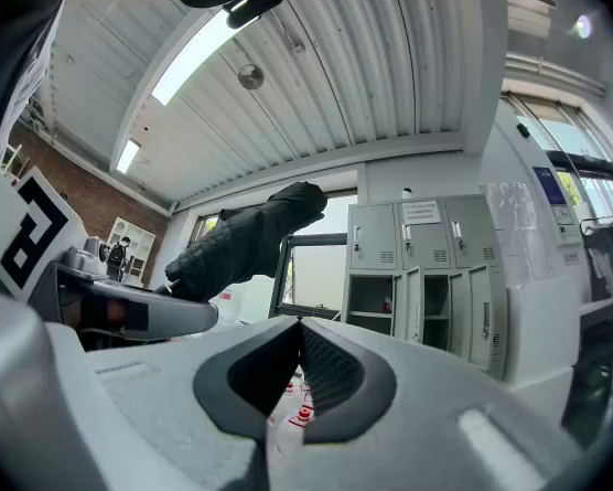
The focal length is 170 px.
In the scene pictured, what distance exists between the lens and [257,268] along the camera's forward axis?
6.66 inches

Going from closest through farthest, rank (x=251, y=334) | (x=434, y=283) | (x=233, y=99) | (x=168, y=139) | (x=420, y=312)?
(x=251, y=334), (x=420, y=312), (x=434, y=283), (x=233, y=99), (x=168, y=139)

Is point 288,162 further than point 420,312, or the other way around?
point 288,162

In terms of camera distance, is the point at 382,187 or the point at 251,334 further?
the point at 382,187

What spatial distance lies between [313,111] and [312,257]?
1.608m

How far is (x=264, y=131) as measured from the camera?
65.94 inches

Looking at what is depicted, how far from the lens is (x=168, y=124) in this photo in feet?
4.885

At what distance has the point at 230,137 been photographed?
69.29 inches

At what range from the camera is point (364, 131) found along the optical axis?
152.4cm

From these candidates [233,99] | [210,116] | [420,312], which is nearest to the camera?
[420,312]

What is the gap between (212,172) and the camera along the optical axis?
2.445m

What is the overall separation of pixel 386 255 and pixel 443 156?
143.7 centimetres

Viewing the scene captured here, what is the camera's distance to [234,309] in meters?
1.476

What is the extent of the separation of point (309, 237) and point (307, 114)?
1.378 metres

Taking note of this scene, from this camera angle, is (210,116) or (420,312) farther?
(210,116)

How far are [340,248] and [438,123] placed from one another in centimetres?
173.1

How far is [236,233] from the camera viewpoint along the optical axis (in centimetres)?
15.0

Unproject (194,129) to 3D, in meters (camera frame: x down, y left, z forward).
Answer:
(-1.481, 1.447, 1.620)

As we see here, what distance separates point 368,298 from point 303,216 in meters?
1.167

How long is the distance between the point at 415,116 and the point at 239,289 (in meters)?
2.435

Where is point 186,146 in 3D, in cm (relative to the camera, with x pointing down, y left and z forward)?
(-143.5, 175.3, 188.0)

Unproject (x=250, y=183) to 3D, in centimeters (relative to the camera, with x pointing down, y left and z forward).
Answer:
(-92.3, 83.7, 232.7)

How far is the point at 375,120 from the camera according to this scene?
137.5 centimetres
